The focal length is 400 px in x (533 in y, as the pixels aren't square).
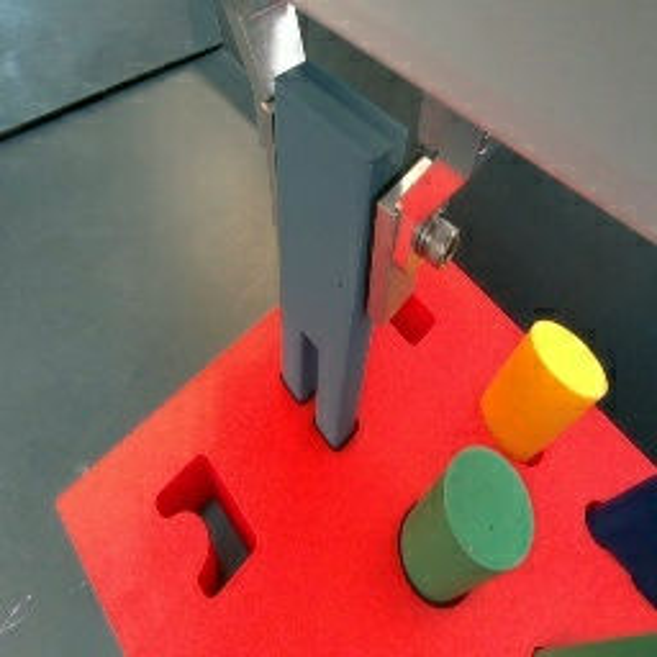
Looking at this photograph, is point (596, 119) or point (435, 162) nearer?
point (596, 119)

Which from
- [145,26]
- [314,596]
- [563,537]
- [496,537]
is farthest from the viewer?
[145,26]

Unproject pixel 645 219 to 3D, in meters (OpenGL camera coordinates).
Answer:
(0.050, 0.013, -0.061)

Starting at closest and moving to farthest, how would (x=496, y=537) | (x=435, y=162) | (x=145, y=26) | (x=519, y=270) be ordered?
(x=435, y=162) < (x=496, y=537) < (x=519, y=270) < (x=145, y=26)

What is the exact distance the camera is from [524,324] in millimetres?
291

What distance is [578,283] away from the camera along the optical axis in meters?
0.261

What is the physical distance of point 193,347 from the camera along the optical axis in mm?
263

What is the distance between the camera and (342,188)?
0.114 m

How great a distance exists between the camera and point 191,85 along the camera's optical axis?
385 mm

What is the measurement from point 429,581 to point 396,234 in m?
0.109

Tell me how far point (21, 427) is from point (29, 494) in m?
0.032

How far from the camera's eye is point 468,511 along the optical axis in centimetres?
13.7

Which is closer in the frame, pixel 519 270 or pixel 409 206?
pixel 409 206

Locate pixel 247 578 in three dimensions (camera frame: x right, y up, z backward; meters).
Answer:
(-0.030, -0.077, -0.164)

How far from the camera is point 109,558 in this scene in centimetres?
16.0

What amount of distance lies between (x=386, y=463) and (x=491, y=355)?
0.085m

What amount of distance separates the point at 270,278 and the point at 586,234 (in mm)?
211

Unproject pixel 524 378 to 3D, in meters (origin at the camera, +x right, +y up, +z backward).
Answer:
(0.092, -0.017, -0.181)

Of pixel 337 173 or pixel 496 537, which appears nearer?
pixel 337 173

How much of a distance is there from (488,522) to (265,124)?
0.410 feet

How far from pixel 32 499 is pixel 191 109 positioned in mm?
274

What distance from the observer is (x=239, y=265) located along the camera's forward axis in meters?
0.298

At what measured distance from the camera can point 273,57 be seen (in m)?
0.122
